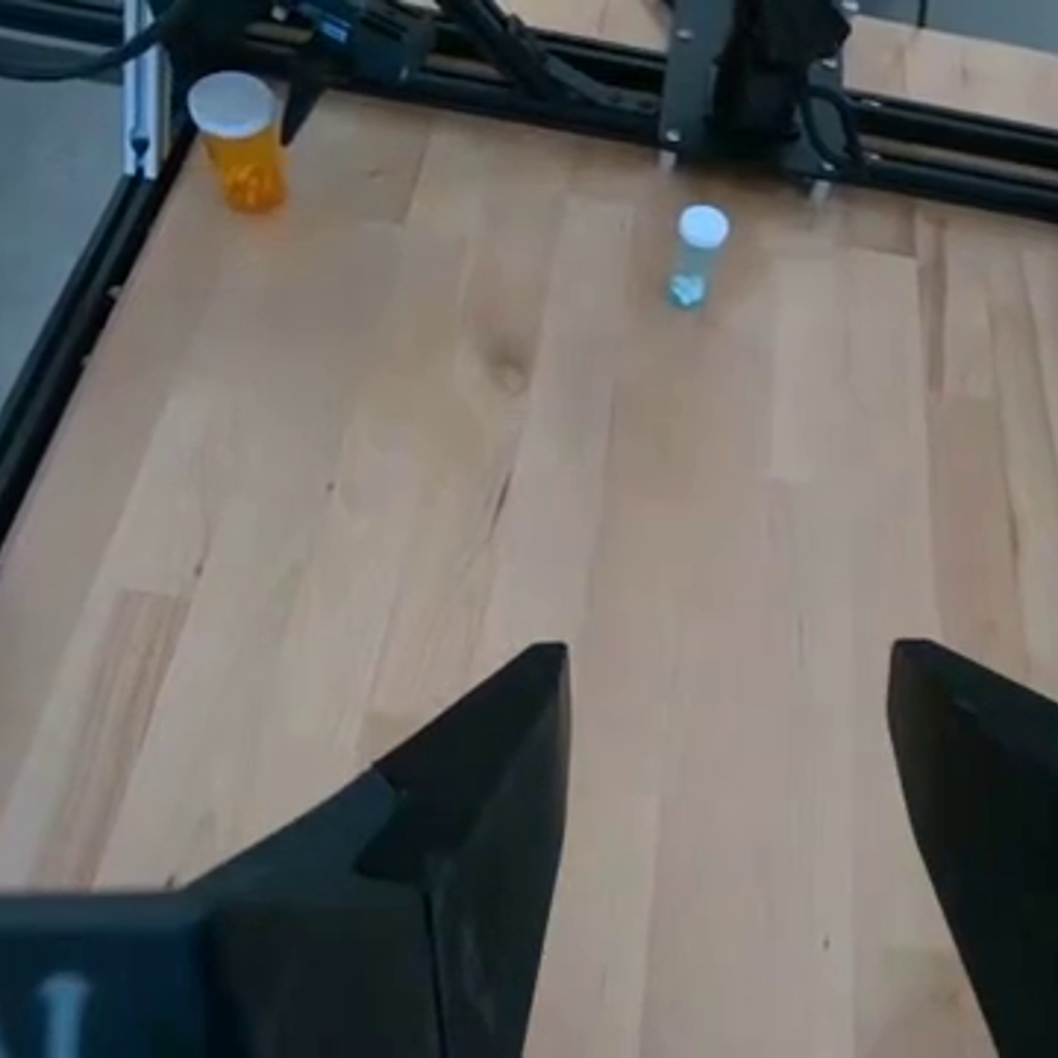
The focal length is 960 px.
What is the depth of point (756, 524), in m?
0.521
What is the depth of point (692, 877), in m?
0.430
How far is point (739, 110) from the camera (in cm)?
62.1
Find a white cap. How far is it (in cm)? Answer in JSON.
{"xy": [230, 101], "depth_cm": 52.3}
